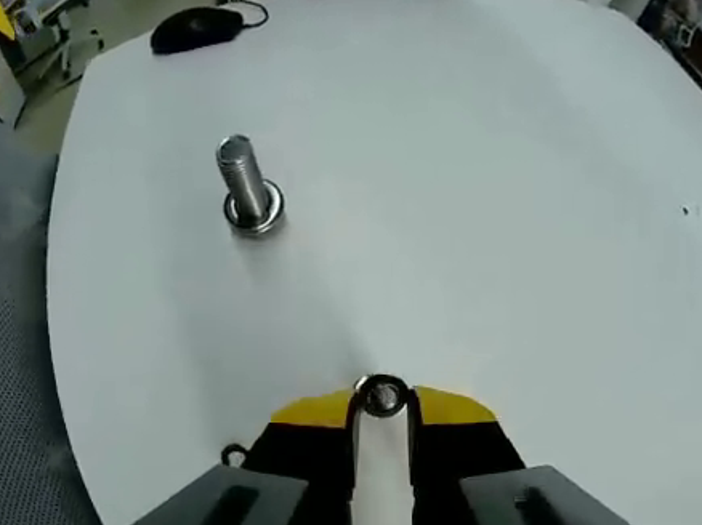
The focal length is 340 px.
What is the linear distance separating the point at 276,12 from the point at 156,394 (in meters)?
0.407

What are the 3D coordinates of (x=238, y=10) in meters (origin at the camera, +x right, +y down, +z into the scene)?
(-0.149, -0.313, 0.321)

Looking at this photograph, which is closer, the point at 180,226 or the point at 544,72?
the point at 180,226

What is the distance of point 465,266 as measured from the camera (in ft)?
0.658

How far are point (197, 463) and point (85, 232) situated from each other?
7.23 inches

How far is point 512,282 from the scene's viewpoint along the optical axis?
19.7 centimetres

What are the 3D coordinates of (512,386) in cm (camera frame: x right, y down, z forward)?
(9.2, 7.4, 17.2)

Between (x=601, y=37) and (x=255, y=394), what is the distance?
71.6 centimetres

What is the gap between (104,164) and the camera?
0.737 feet

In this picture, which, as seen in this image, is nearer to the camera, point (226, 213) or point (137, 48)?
point (226, 213)

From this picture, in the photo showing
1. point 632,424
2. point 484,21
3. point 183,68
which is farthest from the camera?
point 484,21

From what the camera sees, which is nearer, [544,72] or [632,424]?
[632,424]

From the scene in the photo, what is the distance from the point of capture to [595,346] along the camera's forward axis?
0.592ft

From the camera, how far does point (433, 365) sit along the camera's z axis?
0.177 metres

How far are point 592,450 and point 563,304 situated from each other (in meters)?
0.105

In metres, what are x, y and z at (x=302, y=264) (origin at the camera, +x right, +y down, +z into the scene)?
(-0.029, 0.002, 0.198)

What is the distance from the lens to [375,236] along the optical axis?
20.7 centimetres

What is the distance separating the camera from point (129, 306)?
0.182 metres

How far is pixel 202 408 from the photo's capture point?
16.3 cm

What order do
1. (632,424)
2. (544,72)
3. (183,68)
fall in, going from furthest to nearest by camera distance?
(544,72), (183,68), (632,424)

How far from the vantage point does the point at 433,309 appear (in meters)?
0.190

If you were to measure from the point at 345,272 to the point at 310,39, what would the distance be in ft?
0.837

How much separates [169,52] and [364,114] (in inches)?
9.70
